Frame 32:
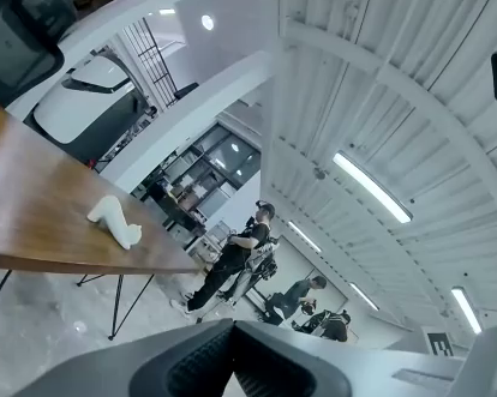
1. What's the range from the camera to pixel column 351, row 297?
about 396 cm
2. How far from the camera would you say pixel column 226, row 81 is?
about 159 cm
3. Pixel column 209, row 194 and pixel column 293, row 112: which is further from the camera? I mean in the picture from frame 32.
pixel column 209, row 194
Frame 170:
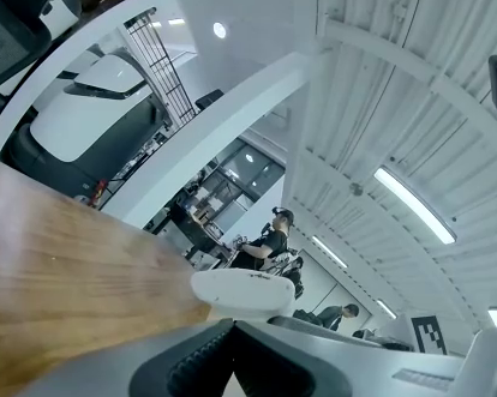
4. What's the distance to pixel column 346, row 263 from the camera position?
about 382 cm
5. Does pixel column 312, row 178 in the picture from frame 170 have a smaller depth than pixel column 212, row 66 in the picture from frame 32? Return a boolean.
true
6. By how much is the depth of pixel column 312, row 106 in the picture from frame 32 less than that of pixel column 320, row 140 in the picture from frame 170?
36 cm
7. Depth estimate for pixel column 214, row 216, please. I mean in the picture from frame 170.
about 646 cm
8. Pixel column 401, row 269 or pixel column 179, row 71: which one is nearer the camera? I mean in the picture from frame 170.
pixel column 401, row 269
